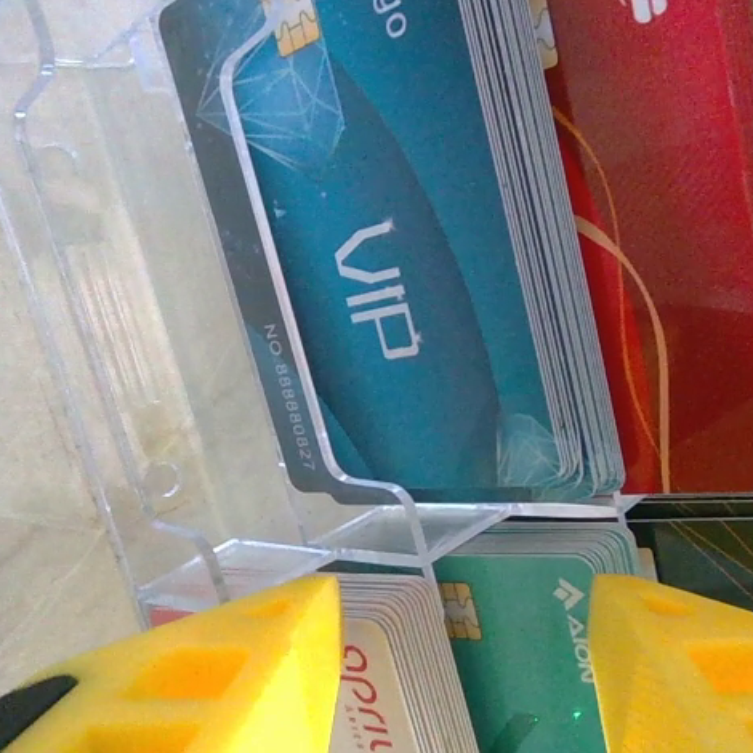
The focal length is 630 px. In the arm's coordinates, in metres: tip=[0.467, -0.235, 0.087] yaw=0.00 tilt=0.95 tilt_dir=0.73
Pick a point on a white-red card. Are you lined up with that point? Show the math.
White-red card: pixel (380, 689)
Where the gripper would land if lowered straight down: (417, 597)
Error right in the picture ≈ -0.004 m
Error up in the picture ≈ -0.014 m
Picture right, in the arm's axes = (cos(yaw), sin(yaw)) = (cos(0.00), sin(0.00)) = (1.000, 0.000)
Picture up, in the arm's axes = (-sin(yaw), cos(yaw)) = (0.000, 1.000)
Move = error right · picture right + error up · picture up = -0.004 · (1.000, 0.000) + (-0.014) · (0.000, 1.000) = (-0.004, -0.014) m
Goal = tip + move = (0.467, -0.235) + (-0.004, -0.014) = (0.463, -0.249) m
Length of the move = √((-0.004)² + (-0.014)²) = 0.015 m
Lined up (within 0.02 m)? 0.015 < 0.02, so yes
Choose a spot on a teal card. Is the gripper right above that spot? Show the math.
Teal card: pixel (527, 641)
Where the gripper would land if lowered straight down: (417, 597)
Error right in the picture ≈ 0.015 m
Error up in the picture ≈ -0.008 m
Picture right, in the arm's axes = (cos(yaw), sin(yaw)) = (cos(0.00), sin(0.00)) = (1.000, 0.000)
Picture up, in the arm's axes = (-sin(yaw), cos(yaw)) = (0.000, 1.000)
Move = error right · picture right + error up · picture up = 0.015 · (1.000, 0.000) + (-0.008) · (0.000, 1.000) = (0.015, -0.008) m
Goal = tip + move = (0.467, -0.235) + (0.015, -0.008) = (0.482, -0.243) m
Length of the move = √(0.015² + (-0.008)²) = 0.017 m
Lined up (within 0.02 m)? 0.017 < 0.02, so yes
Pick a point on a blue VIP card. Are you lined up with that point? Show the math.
Blue VIP card: pixel (390, 303)
Where the gripper would land if lowered straight down: (417, 597)
Error right in the picture ≈ -0.009 m
Error up in the picture ≈ 0.046 m
Picture right, in the arm's axes = (cos(yaw), sin(yaw)) = (cos(0.00), sin(0.00)) = (1.000, 0.000)
Picture up, in the arm's axes = (-sin(yaw), cos(yaw)) = (0.000, 1.000)
Move = error right · picture right + error up · picture up = -0.009 · (1.000, 0.000) + 0.046 · (0.000, 1.000) = (-0.009, 0.046) m
Goal = tip + move = (0.467, -0.235) + (-0.009, 0.046) = (0.458, -0.189) m
Length of the move = √((-0.009)² + 0.046²) = 0.047 m
Lined up (within 0.02 m)? 0.047 ≥ 0.02, so no
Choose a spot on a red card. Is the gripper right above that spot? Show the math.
Red card: pixel (678, 225)
Where the gripper would land if lowered straight down: (417, 597)
Error right in the picture ≈ 0.015 m
Error up in the picture ≈ 0.055 m
Picture right, in the arm's axes = (cos(yaw), sin(yaw)) = (cos(0.00), sin(0.00)) = (1.000, 0.000)
Picture up, in the arm's axes = (-sin(yaw), cos(yaw)) = (0.000, 1.000)
Move = error right · picture right + error up · picture up = 0.015 · (1.000, 0.000) + 0.055 · (0.000, 1.000) = (0.015, 0.055) m
Goal = tip + move = (0.467, -0.235) + (0.015, 0.055) = (0.482, -0.180) m
Length of the move = √(0.015² + 0.055²) = 0.057 m
Lined up (within 0.02 m)? 0.057 ≥ 0.02, so no
